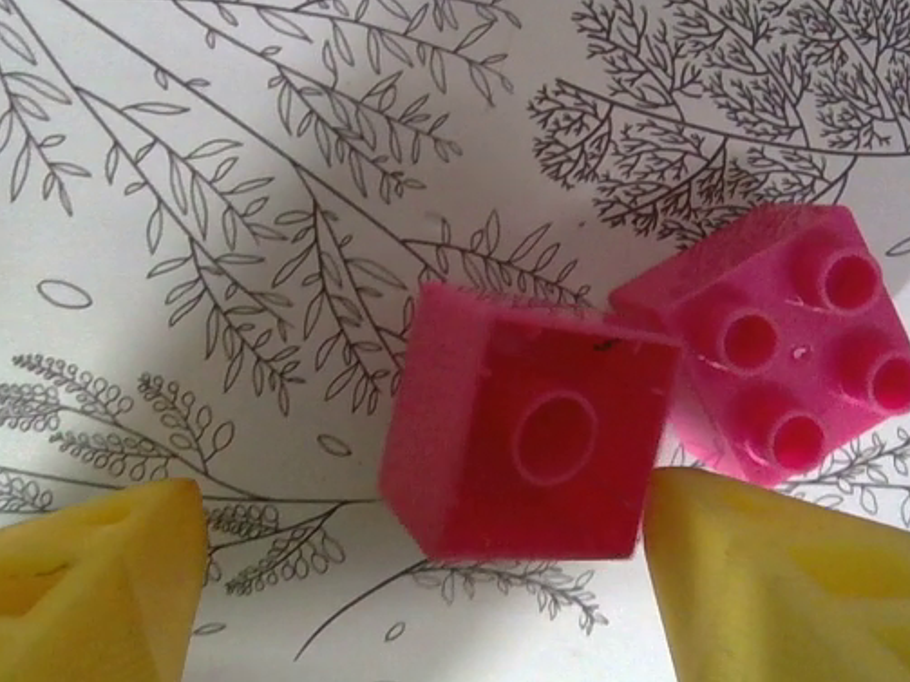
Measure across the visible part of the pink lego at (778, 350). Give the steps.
Actual span ~ 3.5 cm
Endpoints: (717, 231), (830, 450)
Apparent span = sqrt((830 - 717)**2 + (450 - 231)**2) = 246 px
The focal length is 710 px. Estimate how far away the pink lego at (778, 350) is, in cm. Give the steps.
Distance from the camera = focal length * actual span / apparent span = 710 * 3.5 / 246 = 10.1 cm
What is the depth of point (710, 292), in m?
0.098
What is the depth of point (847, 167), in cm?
11.7
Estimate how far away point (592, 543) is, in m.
0.095
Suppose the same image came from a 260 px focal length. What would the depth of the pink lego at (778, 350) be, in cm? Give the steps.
Distance from the camera = focal length * actual span / apparent span = 260 * 3.5 / 246 = 3.7 cm
